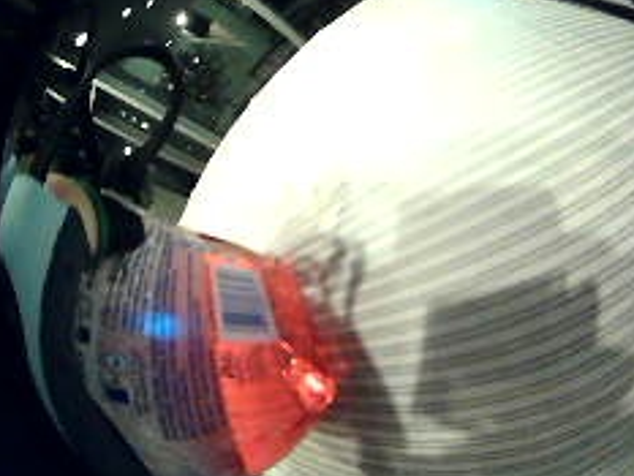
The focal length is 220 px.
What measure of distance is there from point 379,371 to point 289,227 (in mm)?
89

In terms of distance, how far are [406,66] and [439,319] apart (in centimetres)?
13.2

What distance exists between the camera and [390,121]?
95 millimetres

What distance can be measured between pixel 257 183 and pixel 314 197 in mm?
83

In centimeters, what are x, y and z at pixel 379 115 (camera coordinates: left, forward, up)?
(-3.2, 10.1, 6.4)

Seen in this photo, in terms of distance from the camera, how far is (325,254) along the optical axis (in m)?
0.104

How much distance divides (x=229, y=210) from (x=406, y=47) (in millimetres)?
209

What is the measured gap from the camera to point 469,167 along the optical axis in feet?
0.206

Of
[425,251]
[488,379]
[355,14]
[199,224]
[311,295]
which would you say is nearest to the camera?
[488,379]

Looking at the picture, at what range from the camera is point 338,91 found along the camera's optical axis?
5.39 inches

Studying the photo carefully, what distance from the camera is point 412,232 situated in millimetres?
75

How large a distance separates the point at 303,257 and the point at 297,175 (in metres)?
0.055

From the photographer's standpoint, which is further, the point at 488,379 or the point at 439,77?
the point at 439,77

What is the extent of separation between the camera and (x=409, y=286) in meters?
0.071

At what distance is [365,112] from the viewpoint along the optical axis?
0.109 m

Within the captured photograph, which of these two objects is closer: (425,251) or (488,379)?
(488,379)

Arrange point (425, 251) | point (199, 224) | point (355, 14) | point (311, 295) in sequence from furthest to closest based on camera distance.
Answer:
point (199, 224), point (355, 14), point (311, 295), point (425, 251)

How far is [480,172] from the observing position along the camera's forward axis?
60 mm

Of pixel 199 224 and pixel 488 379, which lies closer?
pixel 488 379

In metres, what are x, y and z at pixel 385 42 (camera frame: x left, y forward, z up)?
(-0.046, 0.117, 0.146)

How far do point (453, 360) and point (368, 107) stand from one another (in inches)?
4.99

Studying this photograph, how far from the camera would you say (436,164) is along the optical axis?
2.87 inches

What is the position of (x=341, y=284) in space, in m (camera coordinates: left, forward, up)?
(-0.010, 0.093, -0.020)
